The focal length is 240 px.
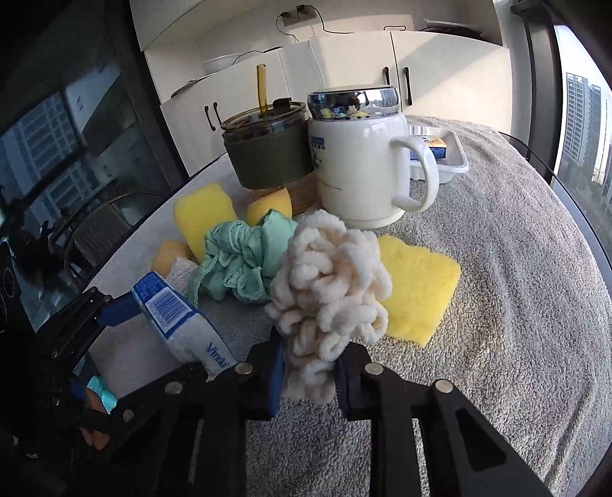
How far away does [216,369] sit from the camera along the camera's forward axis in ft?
0.35

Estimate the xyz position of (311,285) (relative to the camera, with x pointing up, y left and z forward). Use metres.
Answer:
(-0.007, -0.002, 0.083)

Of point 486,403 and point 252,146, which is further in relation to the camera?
point 252,146

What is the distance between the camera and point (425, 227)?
0.18 meters

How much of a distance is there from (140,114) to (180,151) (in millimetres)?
344

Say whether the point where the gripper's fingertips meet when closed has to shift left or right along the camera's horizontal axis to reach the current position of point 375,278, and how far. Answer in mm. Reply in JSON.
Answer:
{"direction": "right", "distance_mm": 24}

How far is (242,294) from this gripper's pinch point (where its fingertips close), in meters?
0.04

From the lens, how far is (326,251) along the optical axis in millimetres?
85

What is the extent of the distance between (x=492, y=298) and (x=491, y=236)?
73 millimetres

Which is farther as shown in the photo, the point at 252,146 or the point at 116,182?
the point at 116,182

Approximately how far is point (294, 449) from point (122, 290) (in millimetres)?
263

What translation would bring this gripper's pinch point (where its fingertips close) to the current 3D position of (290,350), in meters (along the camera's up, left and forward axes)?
(0.000, 0.008, -0.035)

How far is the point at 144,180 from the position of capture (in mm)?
1305

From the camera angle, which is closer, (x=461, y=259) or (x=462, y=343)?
(x=462, y=343)

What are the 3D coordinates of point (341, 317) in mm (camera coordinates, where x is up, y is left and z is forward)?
(-18, -12, 79)

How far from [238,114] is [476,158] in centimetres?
35.1

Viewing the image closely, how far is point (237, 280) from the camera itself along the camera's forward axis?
0.475 ft

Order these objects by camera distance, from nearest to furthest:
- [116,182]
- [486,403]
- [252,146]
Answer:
[486,403] → [252,146] → [116,182]

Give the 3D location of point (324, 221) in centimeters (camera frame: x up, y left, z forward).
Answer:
(1.7, -0.7, 8.8)

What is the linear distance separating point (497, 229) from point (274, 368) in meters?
0.22

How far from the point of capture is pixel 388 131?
0.461ft

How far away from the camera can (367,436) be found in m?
0.09

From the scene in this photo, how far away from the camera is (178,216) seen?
173 mm

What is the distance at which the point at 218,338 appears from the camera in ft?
0.34

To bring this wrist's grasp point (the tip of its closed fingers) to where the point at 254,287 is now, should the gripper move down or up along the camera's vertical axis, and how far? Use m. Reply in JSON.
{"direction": "up", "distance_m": 0.023}

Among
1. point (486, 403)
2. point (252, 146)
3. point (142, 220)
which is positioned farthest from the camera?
point (142, 220)

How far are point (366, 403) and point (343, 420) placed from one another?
0.05 meters
